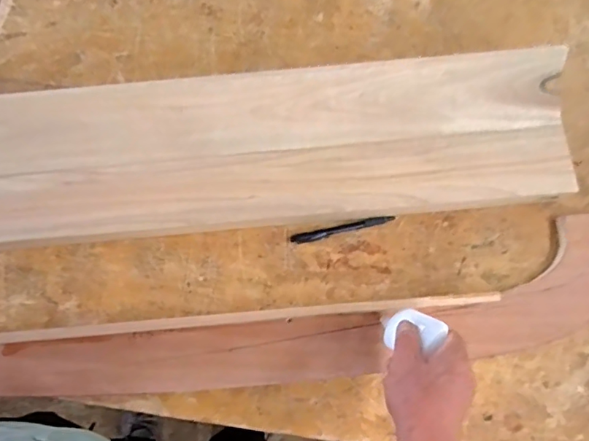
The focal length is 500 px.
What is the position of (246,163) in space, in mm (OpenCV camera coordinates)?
(-59, -68, 592)

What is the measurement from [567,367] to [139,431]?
2.998ft

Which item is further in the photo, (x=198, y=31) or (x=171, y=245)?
(x=198, y=31)

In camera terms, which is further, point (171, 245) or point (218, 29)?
point (218, 29)

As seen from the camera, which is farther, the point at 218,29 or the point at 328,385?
the point at 218,29

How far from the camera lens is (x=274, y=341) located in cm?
57.8

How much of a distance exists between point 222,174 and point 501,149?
0.34 m

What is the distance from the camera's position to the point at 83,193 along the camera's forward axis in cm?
56.1

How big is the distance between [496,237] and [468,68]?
0.21 metres

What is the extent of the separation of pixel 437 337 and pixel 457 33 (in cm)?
44.5

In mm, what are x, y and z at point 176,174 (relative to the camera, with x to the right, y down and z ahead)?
(-140, -54, 576)

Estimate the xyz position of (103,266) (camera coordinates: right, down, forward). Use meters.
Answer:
(-0.237, 0.057, 0.588)

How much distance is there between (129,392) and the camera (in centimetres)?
55.1

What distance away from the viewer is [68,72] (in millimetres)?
639

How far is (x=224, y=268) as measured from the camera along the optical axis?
2.000ft

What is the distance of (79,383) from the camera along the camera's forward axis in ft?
1.79

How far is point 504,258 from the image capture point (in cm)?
65.2

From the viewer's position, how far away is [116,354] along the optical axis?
0.56m

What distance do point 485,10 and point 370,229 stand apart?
1.200 feet

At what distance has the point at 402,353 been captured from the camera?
0.49 meters

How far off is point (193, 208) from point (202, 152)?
6.7 cm
